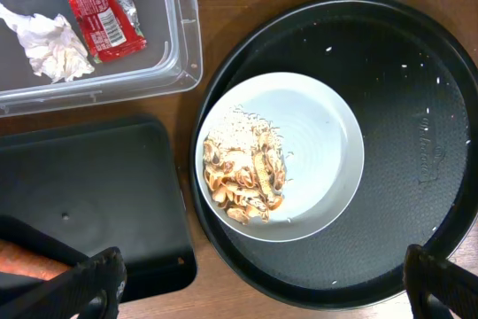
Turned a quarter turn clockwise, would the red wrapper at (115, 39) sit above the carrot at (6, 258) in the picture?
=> No
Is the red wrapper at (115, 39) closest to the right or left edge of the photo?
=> Left
